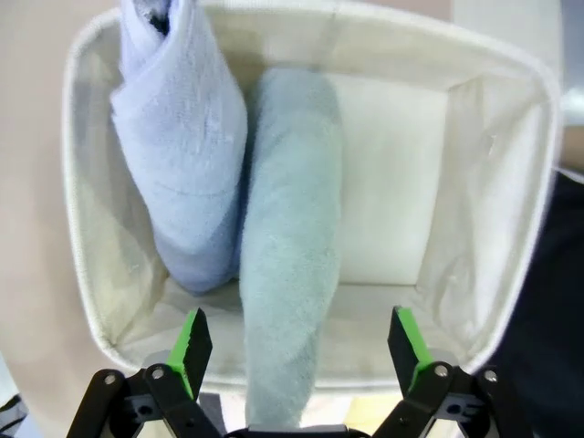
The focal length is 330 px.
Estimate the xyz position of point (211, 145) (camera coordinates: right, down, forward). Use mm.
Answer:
(-40, -39, 155)

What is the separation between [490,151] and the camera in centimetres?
21.1

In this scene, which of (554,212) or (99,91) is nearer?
(99,91)

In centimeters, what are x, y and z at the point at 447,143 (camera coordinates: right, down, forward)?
(14.2, -7.5, 27.5)

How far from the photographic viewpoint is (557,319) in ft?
0.780

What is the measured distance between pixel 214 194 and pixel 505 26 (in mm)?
335

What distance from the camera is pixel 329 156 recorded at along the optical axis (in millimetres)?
196

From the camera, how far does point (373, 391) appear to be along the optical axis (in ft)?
0.663

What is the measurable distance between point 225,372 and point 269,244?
9.6 centimetres

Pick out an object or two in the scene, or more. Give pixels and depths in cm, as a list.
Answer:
- grey-green towel [287,275]: 16.6 cm

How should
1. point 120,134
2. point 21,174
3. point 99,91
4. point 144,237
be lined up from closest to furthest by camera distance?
point 120,134 < point 99,91 < point 144,237 < point 21,174

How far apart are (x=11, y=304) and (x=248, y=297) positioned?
40.9 cm

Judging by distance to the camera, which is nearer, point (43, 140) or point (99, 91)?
point (99, 91)

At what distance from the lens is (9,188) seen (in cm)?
28.7

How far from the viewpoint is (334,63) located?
0.791 ft

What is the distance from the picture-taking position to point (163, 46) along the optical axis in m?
0.092

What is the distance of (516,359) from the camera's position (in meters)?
0.275

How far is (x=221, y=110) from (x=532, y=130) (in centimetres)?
18.6
